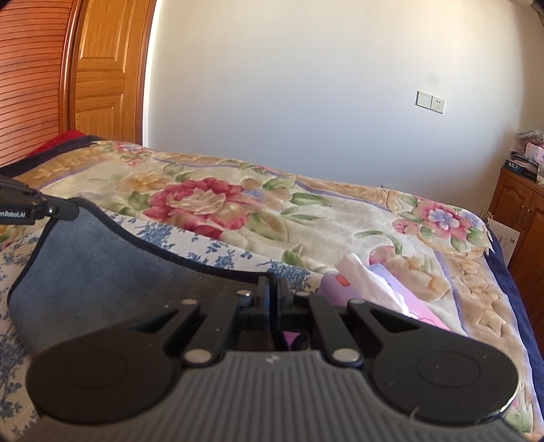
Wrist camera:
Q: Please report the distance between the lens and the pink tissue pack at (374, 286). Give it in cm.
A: approx. 19.9 cm
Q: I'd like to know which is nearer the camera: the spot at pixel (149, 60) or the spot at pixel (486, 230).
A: the spot at pixel (486, 230)
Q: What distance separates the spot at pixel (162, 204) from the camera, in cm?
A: approx. 52.2 cm
